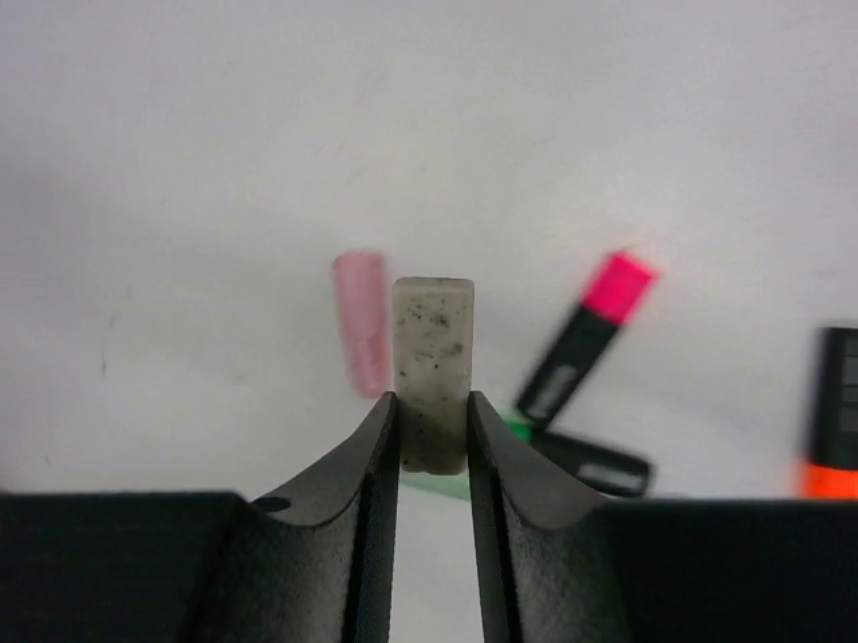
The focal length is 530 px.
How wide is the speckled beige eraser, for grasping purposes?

~2.0 cm

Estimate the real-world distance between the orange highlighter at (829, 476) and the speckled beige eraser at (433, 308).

~26.2 cm

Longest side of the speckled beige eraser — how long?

~5.3 cm

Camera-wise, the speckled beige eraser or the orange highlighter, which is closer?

The speckled beige eraser

